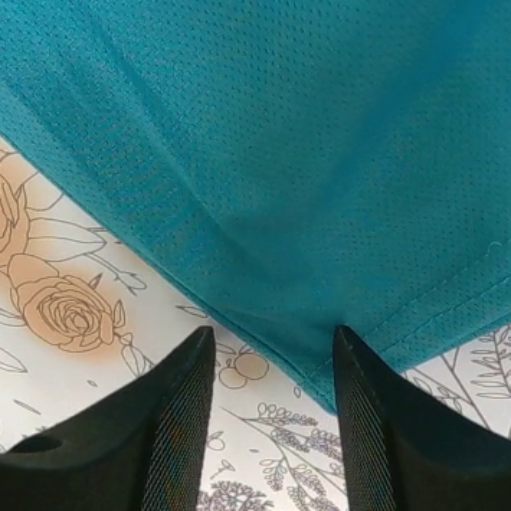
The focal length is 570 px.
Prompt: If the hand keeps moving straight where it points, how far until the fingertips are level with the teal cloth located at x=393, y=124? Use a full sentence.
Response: The gripper's remaining advance to be level with the teal cloth located at x=393, y=124 is 0.019 metres.

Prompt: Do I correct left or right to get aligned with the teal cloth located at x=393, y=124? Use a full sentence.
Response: Relative to the end effector, the teal cloth located at x=393, y=124 falls on the right.

